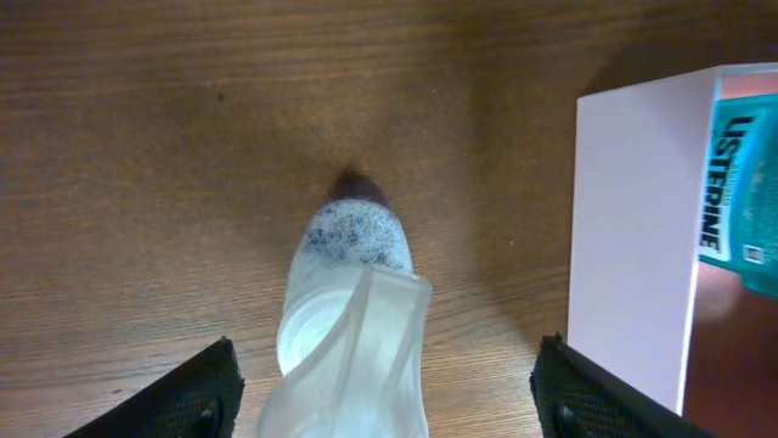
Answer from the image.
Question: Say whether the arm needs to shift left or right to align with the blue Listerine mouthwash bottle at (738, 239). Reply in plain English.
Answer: Right, as far as I can tell.

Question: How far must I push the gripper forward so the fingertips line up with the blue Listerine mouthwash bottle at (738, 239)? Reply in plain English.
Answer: I'd say 2.0 inches.

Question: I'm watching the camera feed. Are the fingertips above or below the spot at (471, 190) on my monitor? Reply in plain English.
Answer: The fingertips appear below the spot at (471, 190) in the camera image.

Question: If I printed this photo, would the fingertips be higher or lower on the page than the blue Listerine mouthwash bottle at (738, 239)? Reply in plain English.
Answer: The fingertips are lower in the photo.

